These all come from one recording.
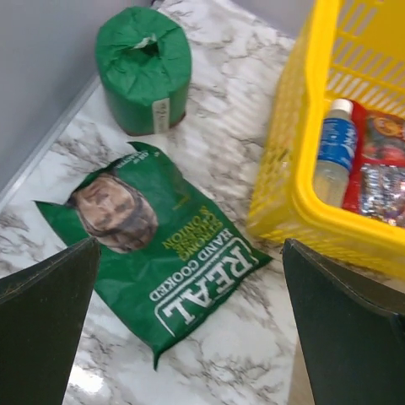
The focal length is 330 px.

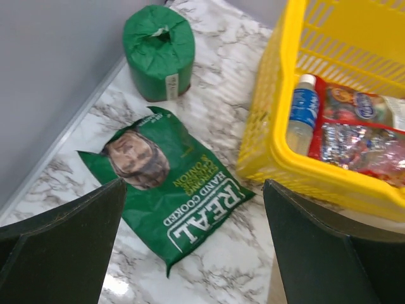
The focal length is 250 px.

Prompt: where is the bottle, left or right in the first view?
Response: Right

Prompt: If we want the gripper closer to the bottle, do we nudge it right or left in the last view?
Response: Right

